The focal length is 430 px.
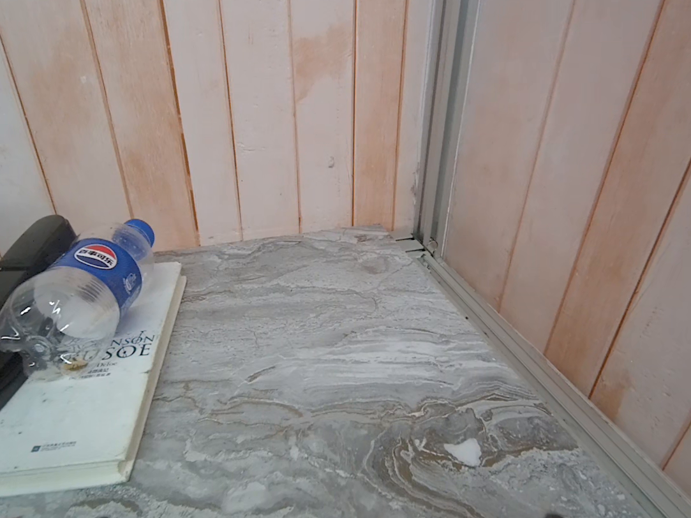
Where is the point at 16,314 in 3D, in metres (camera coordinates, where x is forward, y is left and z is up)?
(0.256, 0.204, -0.033)

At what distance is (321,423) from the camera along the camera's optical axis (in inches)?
10.72

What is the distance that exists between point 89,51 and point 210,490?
38.6 cm

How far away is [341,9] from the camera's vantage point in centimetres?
45.4

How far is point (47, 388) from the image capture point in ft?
0.883

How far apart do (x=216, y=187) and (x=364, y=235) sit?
0.579 feet

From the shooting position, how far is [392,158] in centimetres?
52.8

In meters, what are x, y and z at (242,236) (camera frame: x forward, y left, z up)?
(0.514, 0.126, 0.023)

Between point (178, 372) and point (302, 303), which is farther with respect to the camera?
point (302, 303)

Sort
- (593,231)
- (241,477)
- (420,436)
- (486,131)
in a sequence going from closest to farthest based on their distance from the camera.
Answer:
(241,477) → (420,436) → (593,231) → (486,131)

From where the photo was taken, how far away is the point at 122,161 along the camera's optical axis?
17.63 inches

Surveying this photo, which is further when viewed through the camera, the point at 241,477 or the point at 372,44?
the point at 372,44

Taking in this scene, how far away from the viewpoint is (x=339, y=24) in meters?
0.459

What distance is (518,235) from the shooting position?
426 millimetres

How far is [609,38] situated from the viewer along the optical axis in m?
0.322

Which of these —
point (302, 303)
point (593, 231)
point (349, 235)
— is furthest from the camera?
point (349, 235)

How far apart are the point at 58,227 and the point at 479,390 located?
34.0 centimetres

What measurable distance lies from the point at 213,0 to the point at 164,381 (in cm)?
33.1

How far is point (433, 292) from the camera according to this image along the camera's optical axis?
0.412m

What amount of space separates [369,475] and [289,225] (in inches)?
13.17

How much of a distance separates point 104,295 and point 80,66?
9.69 inches

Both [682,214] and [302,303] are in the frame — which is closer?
[682,214]

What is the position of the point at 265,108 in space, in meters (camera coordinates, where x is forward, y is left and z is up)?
(0.469, 0.087, 0.147)
